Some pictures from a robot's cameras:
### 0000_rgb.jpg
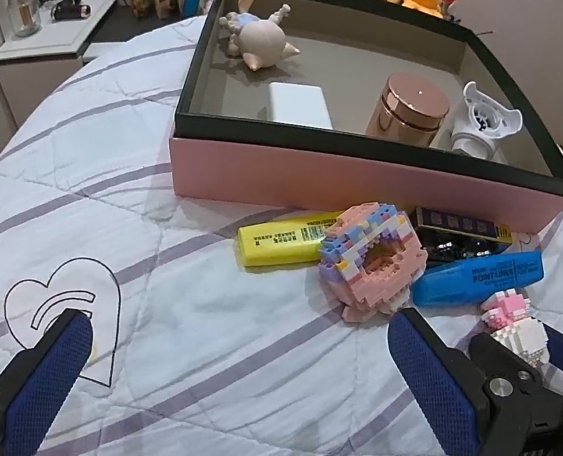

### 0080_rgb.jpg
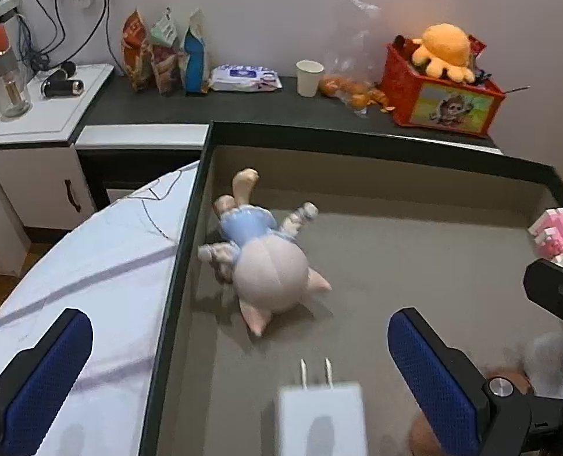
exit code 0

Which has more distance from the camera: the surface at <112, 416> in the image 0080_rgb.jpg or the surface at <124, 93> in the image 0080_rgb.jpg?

The surface at <124, 93> in the image 0080_rgb.jpg

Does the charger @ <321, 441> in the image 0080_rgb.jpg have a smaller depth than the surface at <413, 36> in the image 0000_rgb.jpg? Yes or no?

Yes

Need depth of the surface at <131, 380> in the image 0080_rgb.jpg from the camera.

Roughly 16.3 cm

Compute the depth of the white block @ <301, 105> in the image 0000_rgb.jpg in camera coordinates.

Roughly 22.9 cm

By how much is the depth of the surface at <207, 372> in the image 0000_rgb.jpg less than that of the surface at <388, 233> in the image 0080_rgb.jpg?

9.3 cm

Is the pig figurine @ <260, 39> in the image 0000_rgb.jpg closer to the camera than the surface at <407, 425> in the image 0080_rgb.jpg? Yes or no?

No

